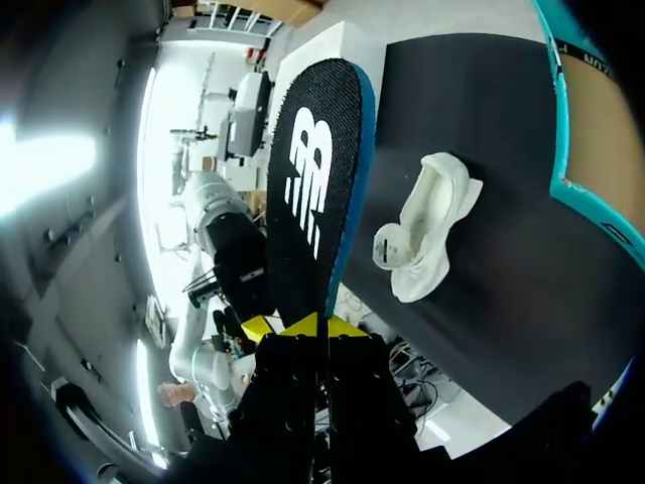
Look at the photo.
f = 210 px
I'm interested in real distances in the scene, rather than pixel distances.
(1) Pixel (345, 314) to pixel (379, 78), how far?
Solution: ~73.9 inches
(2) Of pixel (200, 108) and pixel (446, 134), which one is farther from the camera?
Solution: pixel (200, 108)
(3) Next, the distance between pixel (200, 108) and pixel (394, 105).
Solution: ~159.0 inches
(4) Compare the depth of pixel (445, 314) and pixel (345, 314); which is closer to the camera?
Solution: pixel (445, 314)
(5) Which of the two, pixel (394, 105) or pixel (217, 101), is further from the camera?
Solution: pixel (217, 101)
